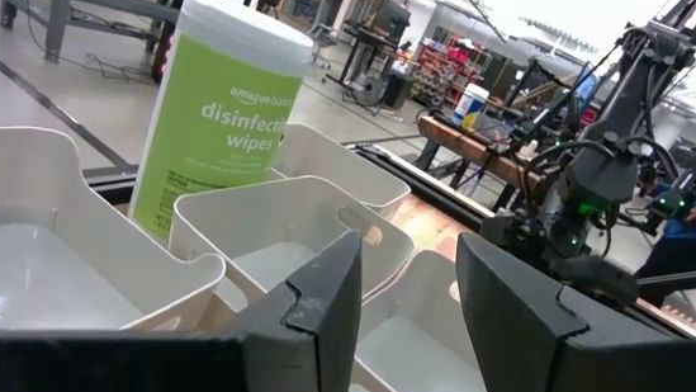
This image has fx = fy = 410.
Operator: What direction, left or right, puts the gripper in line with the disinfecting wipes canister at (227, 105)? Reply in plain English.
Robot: The lateral correction needed for the disinfecting wipes canister at (227, 105) is to the left.
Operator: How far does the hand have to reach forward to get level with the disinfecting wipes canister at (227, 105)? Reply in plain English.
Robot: The gripper's remaining advance to be level with the disinfecting wipes canister at (227, 105) is 215 mm.
